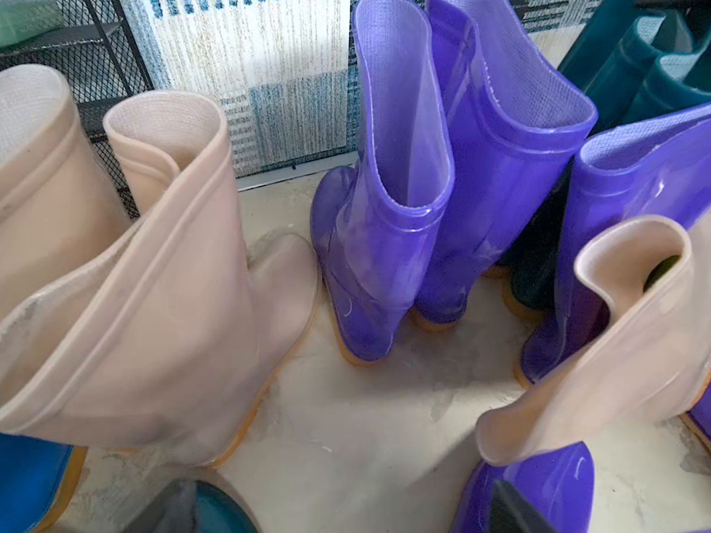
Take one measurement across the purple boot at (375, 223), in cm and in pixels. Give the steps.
Physical size ≈ 28.5 cm
Edges: (346, 356), (422, 11)
Apparent size = sqrt((422 - 346)^2 + (356 - 11)^2) = 353 px
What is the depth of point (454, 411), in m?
0.39
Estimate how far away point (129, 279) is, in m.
0.15
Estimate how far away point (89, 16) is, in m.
0.35
